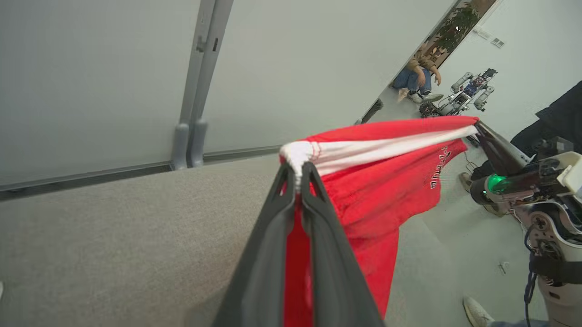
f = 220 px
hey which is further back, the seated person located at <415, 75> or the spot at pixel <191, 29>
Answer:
The seated person located at <415, 75>
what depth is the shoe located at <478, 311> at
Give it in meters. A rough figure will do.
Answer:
0.86 meters
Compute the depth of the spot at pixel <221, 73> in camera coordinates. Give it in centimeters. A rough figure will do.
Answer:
59 centimeters
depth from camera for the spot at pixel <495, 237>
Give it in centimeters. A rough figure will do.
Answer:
149 centimeters
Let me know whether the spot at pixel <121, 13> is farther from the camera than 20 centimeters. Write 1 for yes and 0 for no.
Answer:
1
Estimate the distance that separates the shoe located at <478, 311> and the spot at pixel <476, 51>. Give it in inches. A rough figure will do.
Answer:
141 inches
